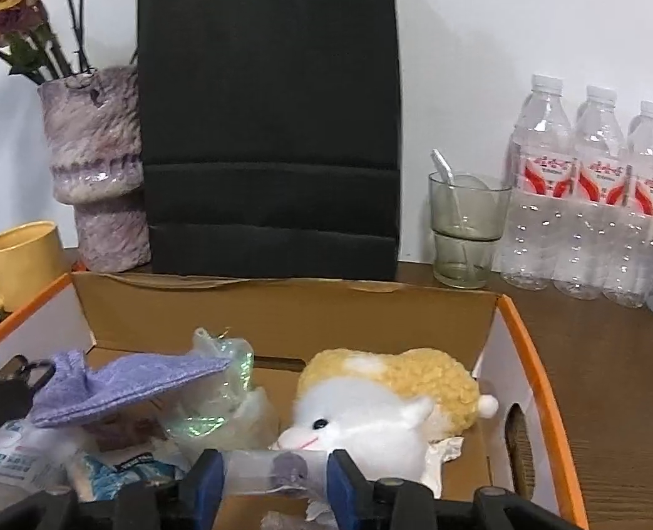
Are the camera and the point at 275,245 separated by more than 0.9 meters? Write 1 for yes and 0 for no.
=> 0
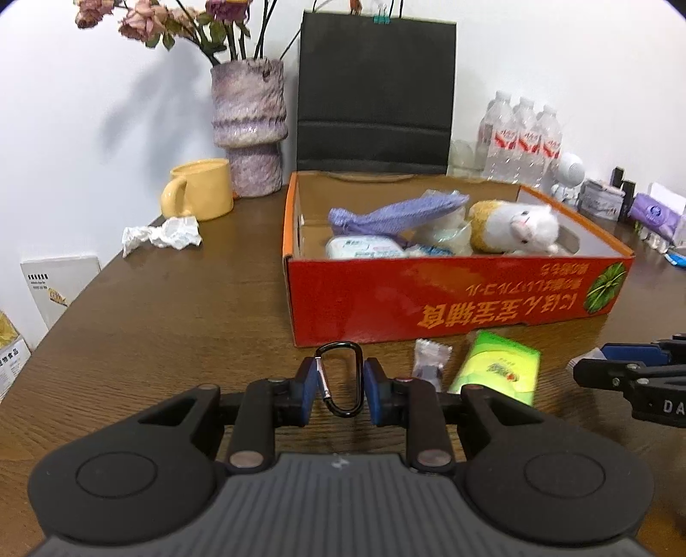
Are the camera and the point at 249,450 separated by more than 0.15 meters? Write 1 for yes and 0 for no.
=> 0
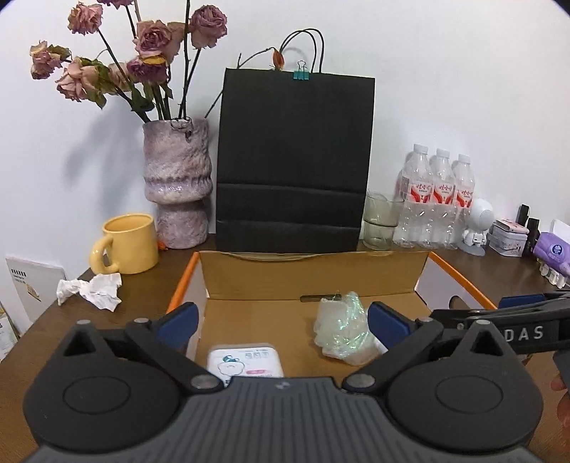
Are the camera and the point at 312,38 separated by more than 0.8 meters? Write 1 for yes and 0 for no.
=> 0
